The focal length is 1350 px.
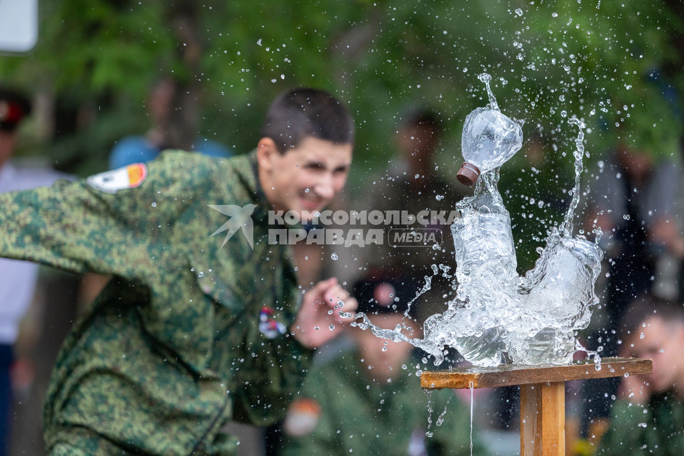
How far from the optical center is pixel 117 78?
552 cm

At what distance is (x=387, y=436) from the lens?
517 centimetres

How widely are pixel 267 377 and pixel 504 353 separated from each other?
4.37 feet

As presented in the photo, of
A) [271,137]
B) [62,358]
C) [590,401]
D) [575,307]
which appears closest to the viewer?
[575,307]

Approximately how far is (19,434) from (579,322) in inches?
152

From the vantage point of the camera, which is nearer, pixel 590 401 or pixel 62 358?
pixel 62 358

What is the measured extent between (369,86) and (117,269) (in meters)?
2.30

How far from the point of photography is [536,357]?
328 cm

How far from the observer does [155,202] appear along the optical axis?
3.91 metres

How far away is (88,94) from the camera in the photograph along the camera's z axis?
6.04 m

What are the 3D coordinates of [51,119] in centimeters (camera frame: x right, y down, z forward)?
(-138, -52, 643)

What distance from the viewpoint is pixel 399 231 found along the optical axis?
5.60 m

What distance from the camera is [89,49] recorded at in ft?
18.5

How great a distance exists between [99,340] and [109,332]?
0.04 metres

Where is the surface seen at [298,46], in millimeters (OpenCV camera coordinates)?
(-183, -769, 5719)

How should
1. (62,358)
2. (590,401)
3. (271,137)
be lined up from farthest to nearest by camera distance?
(590,401)
(271,137)
(62,358)

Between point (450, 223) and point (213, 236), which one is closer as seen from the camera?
point (213, 236)

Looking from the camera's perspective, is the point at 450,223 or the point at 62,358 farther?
the point at 450,223

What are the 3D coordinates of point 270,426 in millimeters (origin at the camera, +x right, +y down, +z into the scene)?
(-276, 768, 5230)

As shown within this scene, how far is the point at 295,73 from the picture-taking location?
18.7ft

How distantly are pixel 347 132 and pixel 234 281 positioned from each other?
80 cm

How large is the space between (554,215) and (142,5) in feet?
6.48

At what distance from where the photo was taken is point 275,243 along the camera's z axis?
15.0ft
